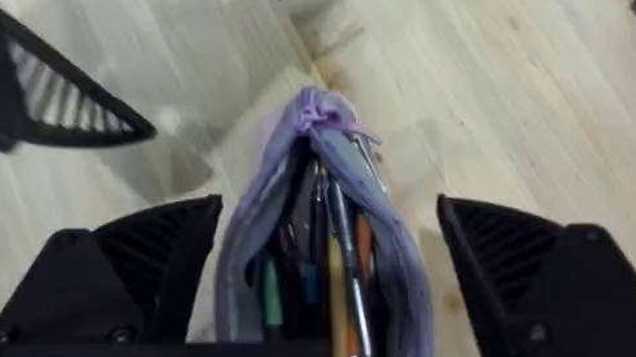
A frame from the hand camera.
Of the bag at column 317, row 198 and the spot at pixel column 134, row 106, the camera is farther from the spot at pixel column 134, row 106.
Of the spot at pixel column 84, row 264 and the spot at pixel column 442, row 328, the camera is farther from the spot at pixel column 442, row 328.
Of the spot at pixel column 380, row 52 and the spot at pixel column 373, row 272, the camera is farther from the spot at pixel column 380, row 52.
